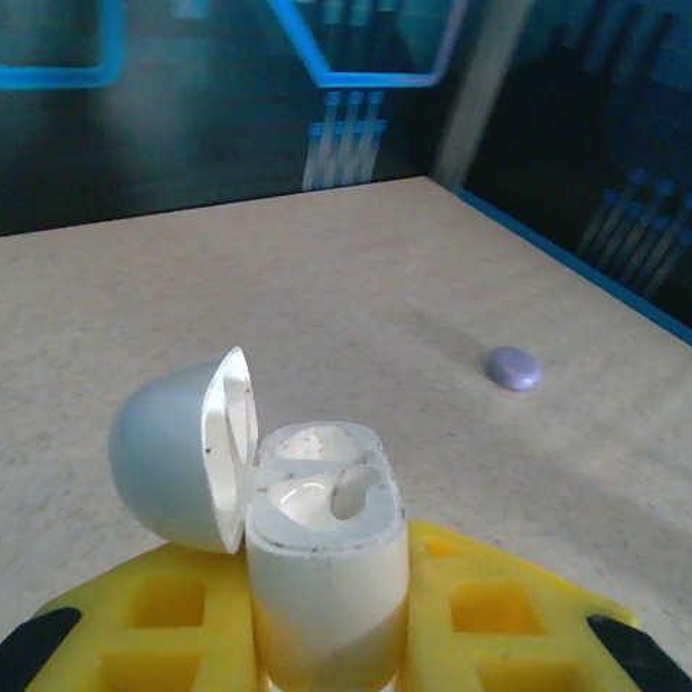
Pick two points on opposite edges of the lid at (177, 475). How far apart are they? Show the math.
Physical size ≈ 2.2 cm
Endpoints: (167, 540), (195, 366)
Apparent size = √((195 - 167)² + (540 - 366)²) = 176 px
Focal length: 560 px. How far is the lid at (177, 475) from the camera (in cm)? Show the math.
Depth = focal length · physical size / apparent size = 560 · 2.2 / 176 = 7.0 cm
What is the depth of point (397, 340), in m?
0.557
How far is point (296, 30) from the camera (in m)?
0.630
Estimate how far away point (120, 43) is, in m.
0.525
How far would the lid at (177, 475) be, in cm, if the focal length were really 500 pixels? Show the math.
Depth = focal length · physical size / apparent size = 500 · 2.2 / 176 = 6.2 cm
